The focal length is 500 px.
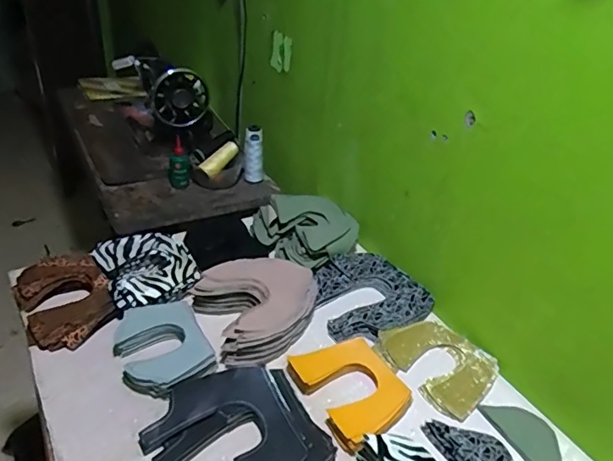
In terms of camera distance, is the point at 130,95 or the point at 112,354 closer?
the point at 112,354

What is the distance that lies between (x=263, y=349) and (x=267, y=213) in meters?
0.299

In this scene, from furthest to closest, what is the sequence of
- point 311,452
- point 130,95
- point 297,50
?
point 130,95 > point 297,50 > point 311,452

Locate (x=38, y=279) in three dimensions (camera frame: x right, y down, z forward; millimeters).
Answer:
(-430, 78, 802)

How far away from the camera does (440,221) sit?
799mm

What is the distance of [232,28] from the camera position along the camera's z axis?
1206 millimetres

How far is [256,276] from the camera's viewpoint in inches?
32.10

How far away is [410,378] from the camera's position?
0.732 m

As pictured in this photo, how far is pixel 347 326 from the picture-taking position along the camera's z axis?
2.599 ft

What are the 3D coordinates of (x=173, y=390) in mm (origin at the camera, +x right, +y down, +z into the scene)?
(-177, 212, 665)

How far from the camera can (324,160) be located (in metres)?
1.045

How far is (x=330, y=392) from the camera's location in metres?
0.708

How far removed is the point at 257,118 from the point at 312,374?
0.709m

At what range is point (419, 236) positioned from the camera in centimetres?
84.9

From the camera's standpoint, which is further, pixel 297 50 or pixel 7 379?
pixel 7 379

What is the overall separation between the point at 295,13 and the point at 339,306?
2.010ft

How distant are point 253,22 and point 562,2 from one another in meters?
0.750

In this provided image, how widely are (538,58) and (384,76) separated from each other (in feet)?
0.990

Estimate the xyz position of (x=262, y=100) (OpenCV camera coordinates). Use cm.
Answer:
(-10.6, -30.9, 119.1)

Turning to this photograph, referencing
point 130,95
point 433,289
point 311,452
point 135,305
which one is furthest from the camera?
point 130,95

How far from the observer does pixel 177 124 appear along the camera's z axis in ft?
3.805

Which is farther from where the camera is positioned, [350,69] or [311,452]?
[350,69]

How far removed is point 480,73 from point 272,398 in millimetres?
513
